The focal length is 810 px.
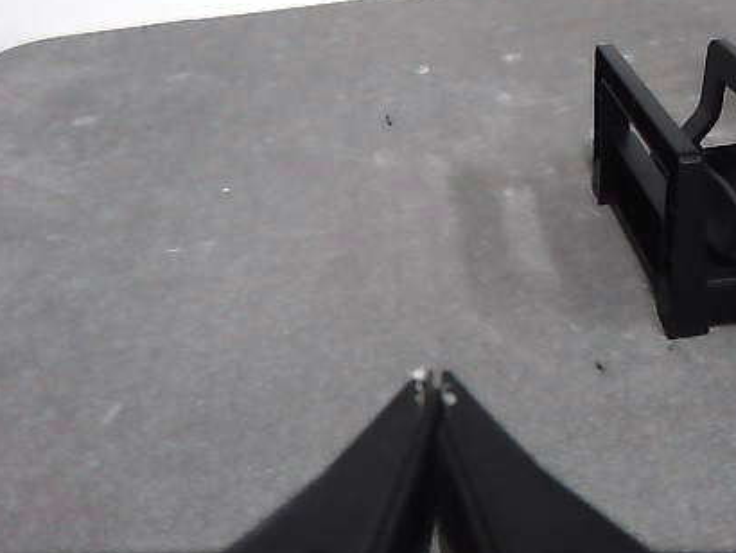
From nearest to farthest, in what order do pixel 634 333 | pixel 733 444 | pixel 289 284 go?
pixel 733 444 → pixel 634 333 → pixel 289 284

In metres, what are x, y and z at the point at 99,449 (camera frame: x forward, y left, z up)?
(0.315, 0.098, -0.064)

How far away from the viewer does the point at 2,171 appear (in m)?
0.544

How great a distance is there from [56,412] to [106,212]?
0.165 meters

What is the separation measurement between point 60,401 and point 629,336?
0.229 m

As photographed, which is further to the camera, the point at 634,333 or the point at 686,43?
the point at 686,43

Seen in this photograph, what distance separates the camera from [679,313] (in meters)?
0.308

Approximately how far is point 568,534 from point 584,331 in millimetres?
253

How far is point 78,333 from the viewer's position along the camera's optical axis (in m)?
0.378

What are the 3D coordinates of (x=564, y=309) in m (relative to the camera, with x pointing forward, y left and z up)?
(0.339, -0.083, -0.014)

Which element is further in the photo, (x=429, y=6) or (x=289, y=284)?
(x=429, y=6)

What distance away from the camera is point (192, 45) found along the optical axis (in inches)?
28.18

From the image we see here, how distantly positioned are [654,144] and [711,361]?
0.085 m

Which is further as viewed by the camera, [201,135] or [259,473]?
[201,135]

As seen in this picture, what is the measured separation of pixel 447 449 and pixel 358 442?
12 millimetres

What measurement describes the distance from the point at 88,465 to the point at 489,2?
0.550 metres

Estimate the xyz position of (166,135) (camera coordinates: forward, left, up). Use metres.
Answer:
(0.556, 0.135, 0.095)

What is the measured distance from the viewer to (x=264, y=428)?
0.310 m

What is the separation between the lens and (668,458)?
0.267m

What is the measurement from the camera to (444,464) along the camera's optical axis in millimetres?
106

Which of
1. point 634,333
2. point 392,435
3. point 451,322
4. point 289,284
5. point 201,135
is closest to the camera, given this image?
point 392,435

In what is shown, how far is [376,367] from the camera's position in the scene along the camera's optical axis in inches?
12.91

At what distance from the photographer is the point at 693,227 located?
0.940 feet
